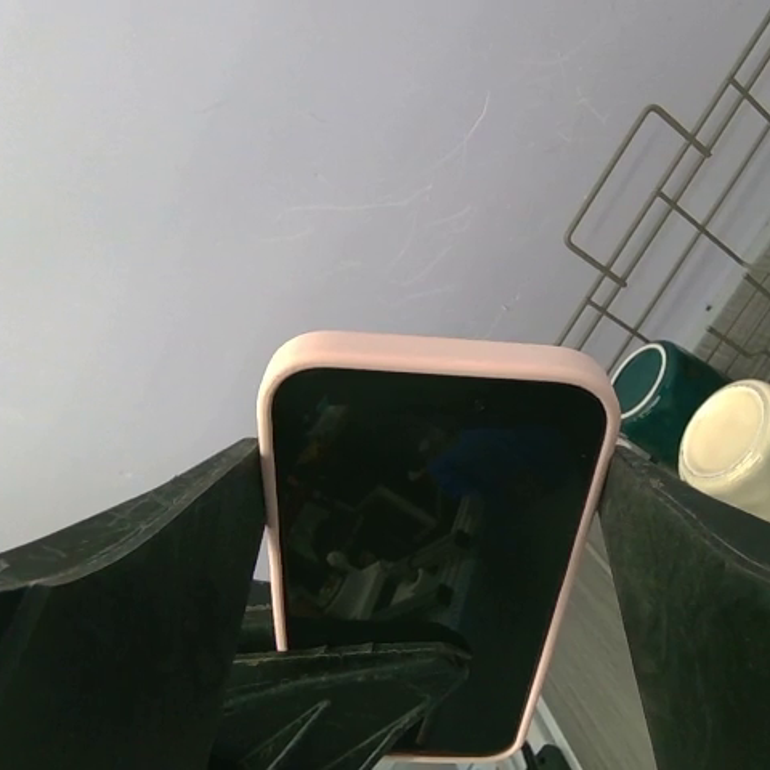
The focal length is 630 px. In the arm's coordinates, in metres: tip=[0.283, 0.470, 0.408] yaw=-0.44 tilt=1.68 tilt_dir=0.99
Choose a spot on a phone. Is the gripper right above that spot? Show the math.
Phone: pixel (433, 469)
Spot straight below the gripper: (430, 460)
Error right in the image ≈ 0.002 m
Error up in the image ≈ -0.004 m
Image right, in the arm's axes = (cos(yaw), sin(yaw)) = (cos(-0.44), sin(-0.44)) = (0.905, -0.426)
Image up, in the arm's axes = (-sin(yaw), cos(yaw)) = (0.426, 0.905)
Move = error right × image right + error up × image up = 0.002 × (0.905, -0.426) + (-0.004) × (0.426, 0.905) = (0.000, -0.004) m
Target = tip + move = (0.283, 0.470) + (0.000, -0.004) = (0.283, 0.466) m
Length of the move = √(0.000² + (-0.004)²) = 0.004 m
Lined up (within 0.02 m)? 0.004 < 0.02, so yes
